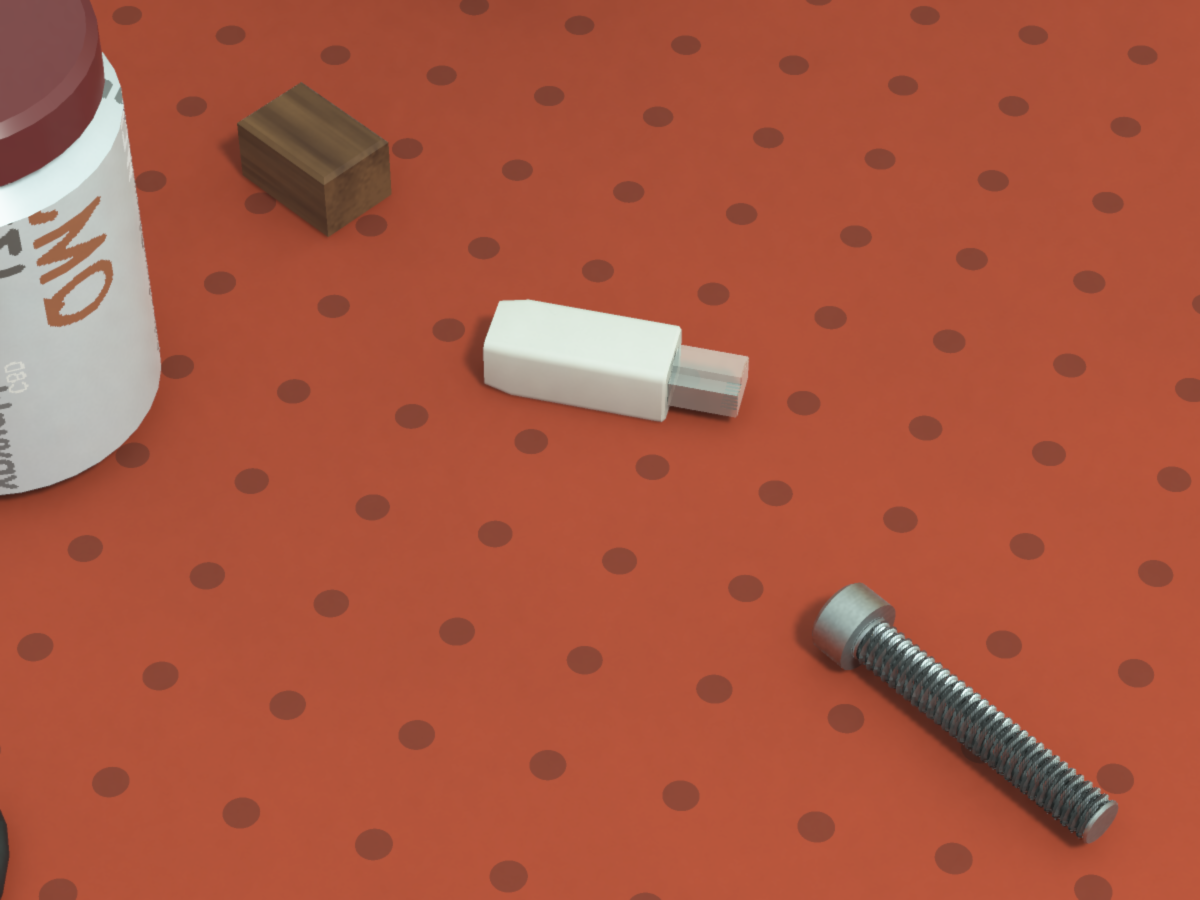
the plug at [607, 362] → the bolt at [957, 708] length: 109 millimeters
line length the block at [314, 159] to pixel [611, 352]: 85 millimeters
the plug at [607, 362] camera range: 624 millimeters
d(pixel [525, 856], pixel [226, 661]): 75 millimeters
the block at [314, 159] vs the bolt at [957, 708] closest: The bolt
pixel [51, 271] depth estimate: 572 millimeters
